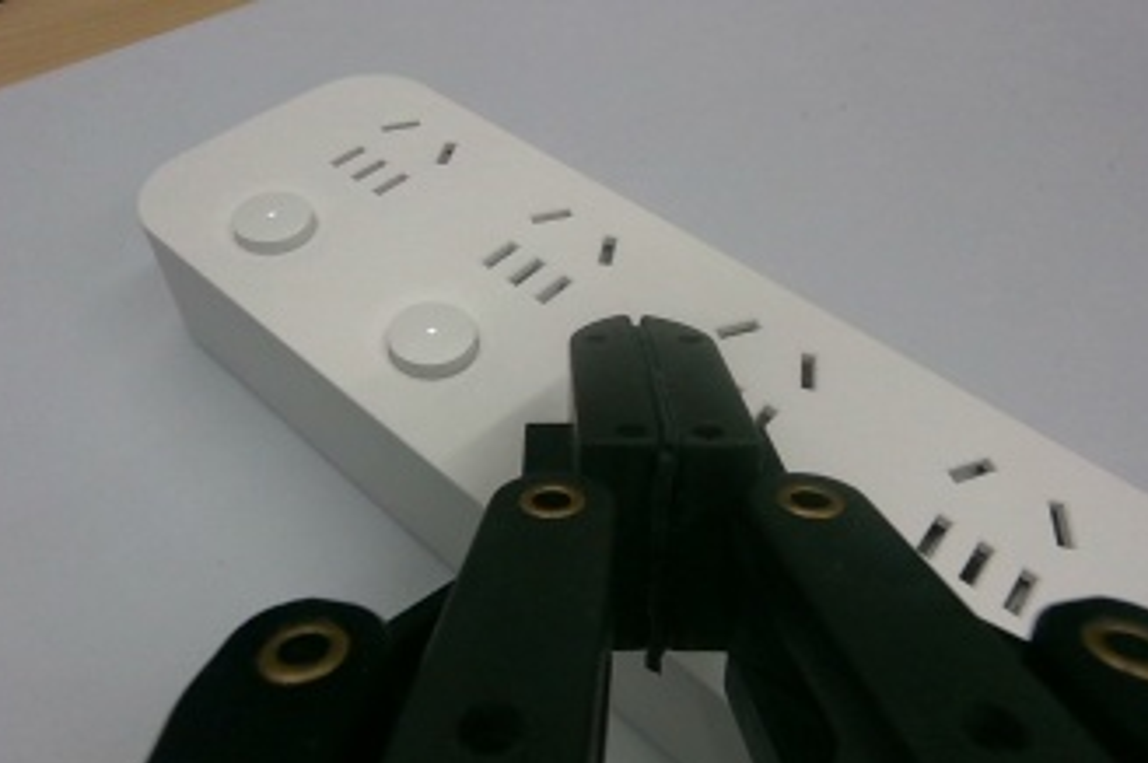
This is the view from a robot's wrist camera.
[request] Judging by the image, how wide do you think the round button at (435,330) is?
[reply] about 1.5 cm
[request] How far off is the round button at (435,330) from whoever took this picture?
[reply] about 12.5 cm
